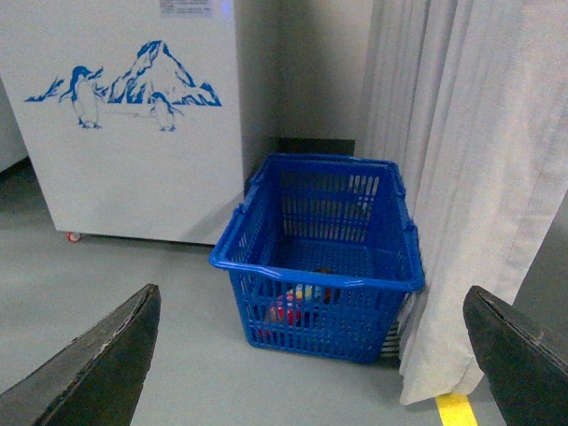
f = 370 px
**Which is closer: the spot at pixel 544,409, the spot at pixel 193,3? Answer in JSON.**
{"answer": "spot at pixel 544,409"}

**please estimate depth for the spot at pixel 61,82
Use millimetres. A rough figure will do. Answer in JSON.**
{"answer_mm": 711}

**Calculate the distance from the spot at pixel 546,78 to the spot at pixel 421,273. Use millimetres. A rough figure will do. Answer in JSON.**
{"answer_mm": 312}

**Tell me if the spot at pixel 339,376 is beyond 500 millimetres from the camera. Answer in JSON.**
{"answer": true}

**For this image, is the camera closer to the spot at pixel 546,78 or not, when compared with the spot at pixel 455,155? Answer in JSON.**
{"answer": true}

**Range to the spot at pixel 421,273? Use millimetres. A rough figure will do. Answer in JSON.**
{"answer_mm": 559}

